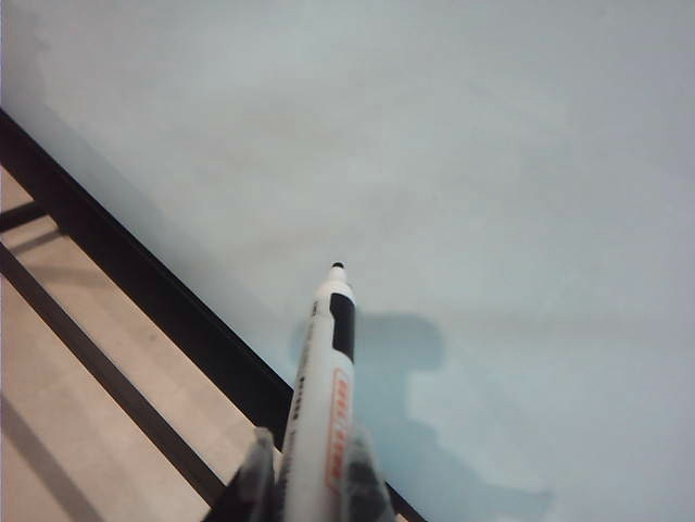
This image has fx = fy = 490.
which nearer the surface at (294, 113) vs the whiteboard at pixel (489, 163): The whiteboard at pixel (489, 163).
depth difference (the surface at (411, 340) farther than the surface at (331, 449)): 15.3 centimetres.
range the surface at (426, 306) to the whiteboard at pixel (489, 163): 7.8 centimetres.
